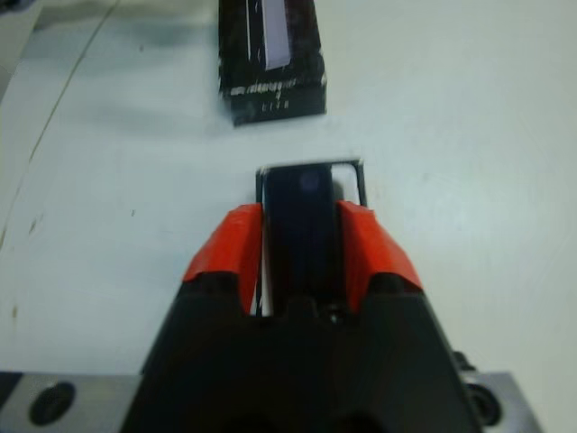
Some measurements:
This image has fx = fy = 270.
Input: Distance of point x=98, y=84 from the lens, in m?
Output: 0.176 m.
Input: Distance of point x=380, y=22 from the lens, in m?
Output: 0.165 m.
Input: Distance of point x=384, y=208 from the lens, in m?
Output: 0.136 m.
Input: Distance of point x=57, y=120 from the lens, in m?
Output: 0.171 m.
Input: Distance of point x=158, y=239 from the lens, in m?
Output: 0.144 m.
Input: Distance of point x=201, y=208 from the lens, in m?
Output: 0.146 m.
